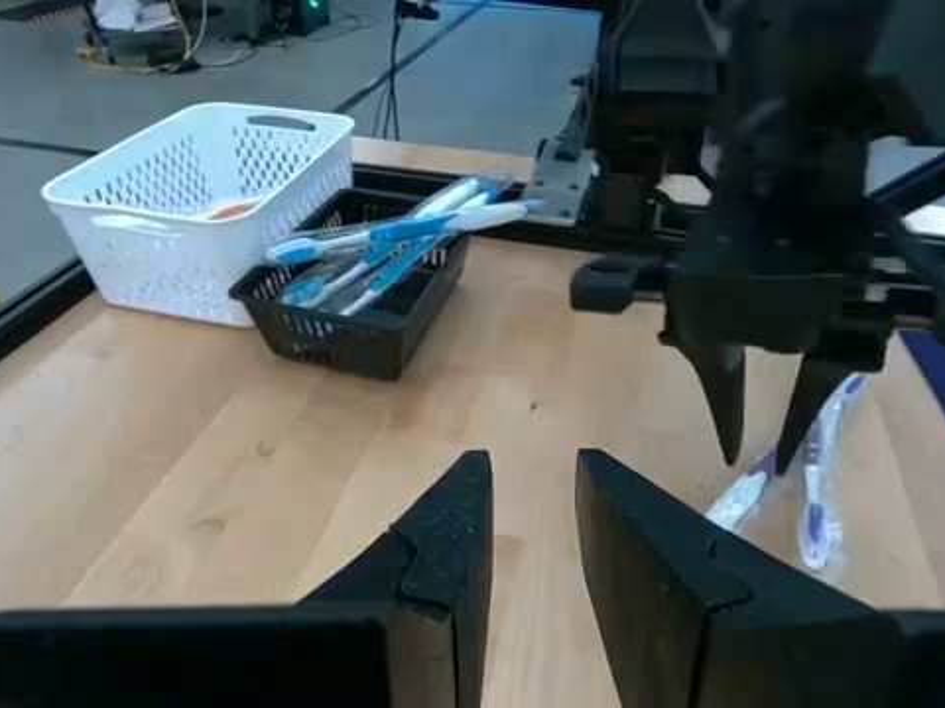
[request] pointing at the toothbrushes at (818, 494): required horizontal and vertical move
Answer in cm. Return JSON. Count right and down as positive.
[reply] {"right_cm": 16.2, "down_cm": 11.5}
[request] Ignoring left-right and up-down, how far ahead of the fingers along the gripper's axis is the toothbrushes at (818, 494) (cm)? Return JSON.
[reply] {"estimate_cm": 17.8}
